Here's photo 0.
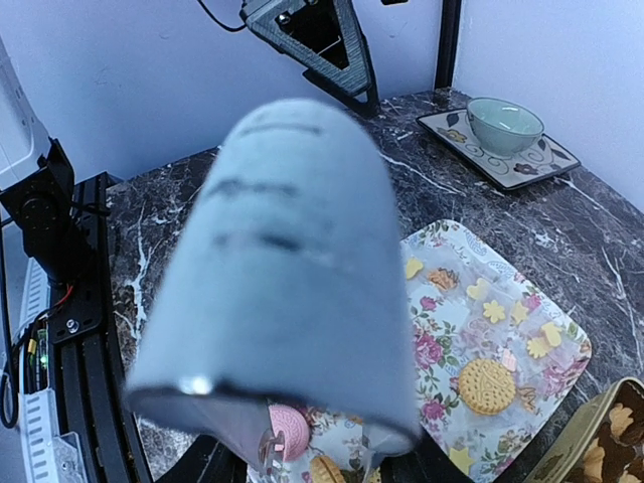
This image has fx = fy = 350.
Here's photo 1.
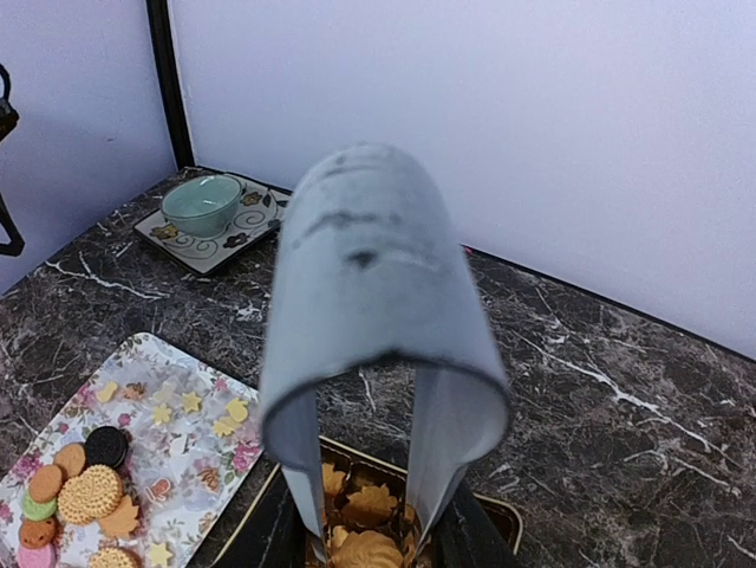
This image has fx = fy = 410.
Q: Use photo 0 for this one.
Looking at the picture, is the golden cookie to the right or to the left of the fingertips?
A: right
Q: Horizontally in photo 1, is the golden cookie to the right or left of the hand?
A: left
